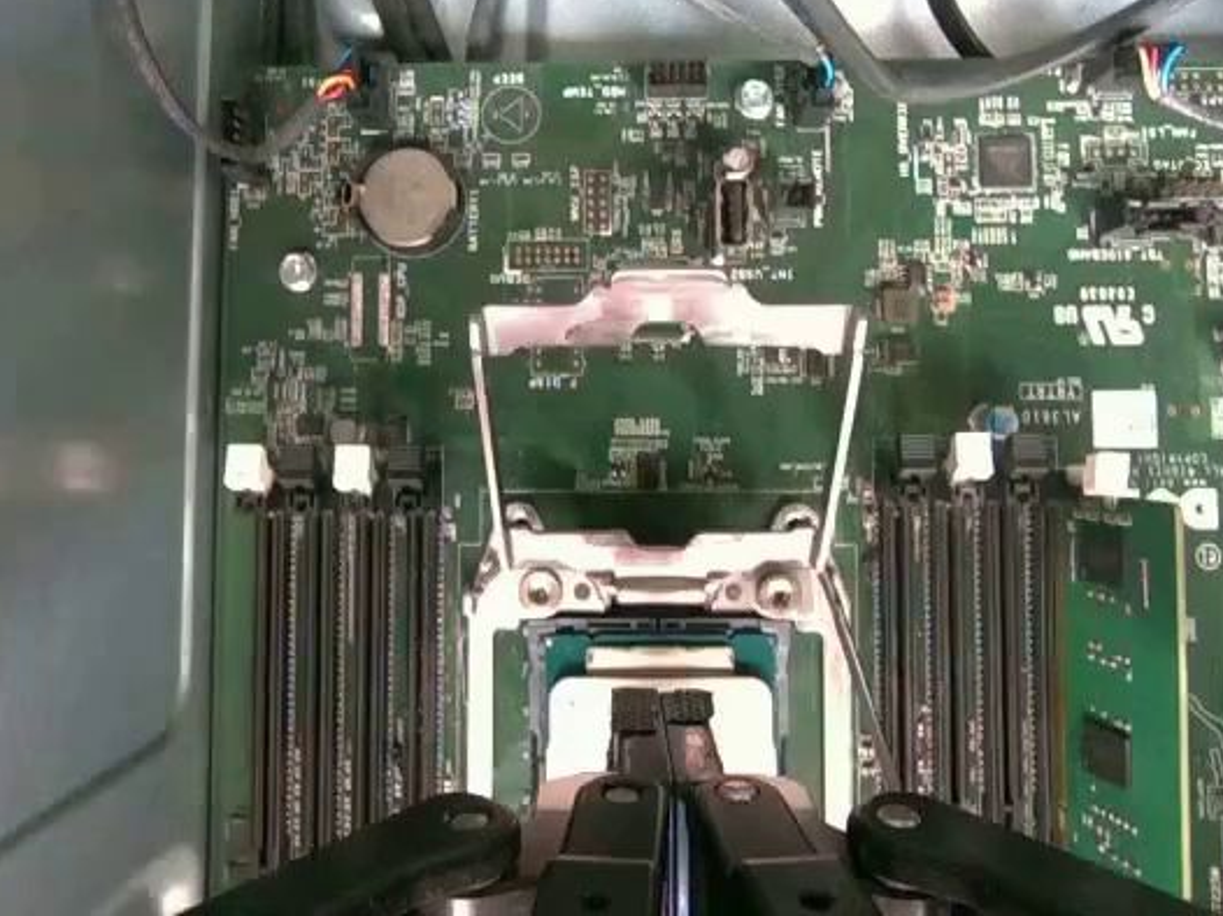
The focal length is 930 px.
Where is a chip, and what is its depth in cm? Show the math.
Location: (1105, 742)
Edge pixels: (1106, 721), (1106, 779)
Size in pixels = 779 - 721 = 58 px
True size: about 1.0 cm
Depth = focal length * true size / size in pixels = 930 * 1.0 / 58 = 16.0 cm
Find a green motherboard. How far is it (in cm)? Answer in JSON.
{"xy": [1093, 507], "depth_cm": 16.8}
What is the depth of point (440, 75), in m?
0.193
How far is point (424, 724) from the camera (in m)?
0.182
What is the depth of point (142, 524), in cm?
16.5
